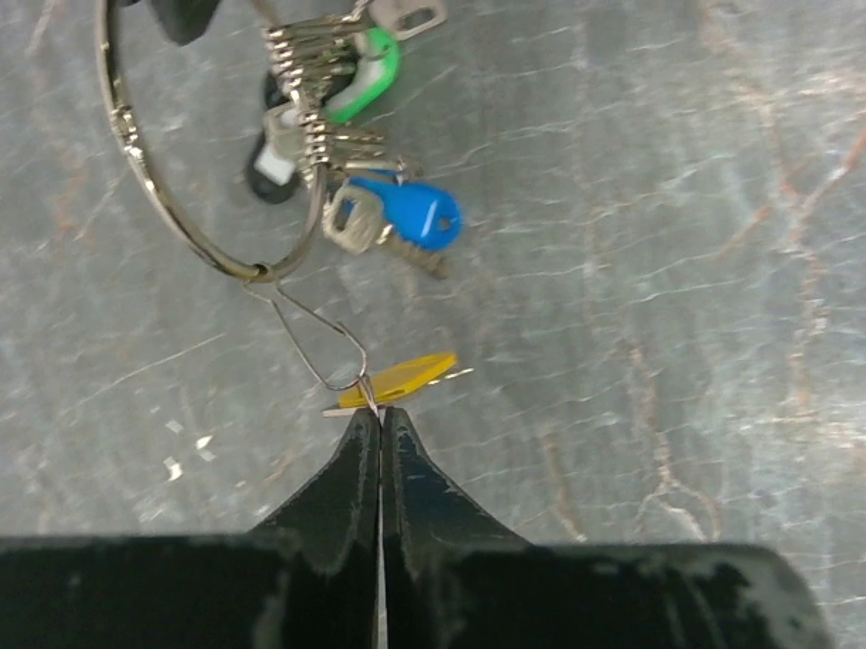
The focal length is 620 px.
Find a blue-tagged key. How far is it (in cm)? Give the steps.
Position in the image: (423, 213)
Opposite edges: (390, 221), (427, 184)
Span in pixels = sqrt((427 - 390)**2 + (221 - 184)**2) = 52 px
Physical span ~ 1.8 cm
Depth = focal length * physical span / span in pixels = 620 * 1.8 / 52 = 21.5 cm
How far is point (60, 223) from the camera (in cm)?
29.8
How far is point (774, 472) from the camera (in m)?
0.203
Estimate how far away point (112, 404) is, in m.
0.306
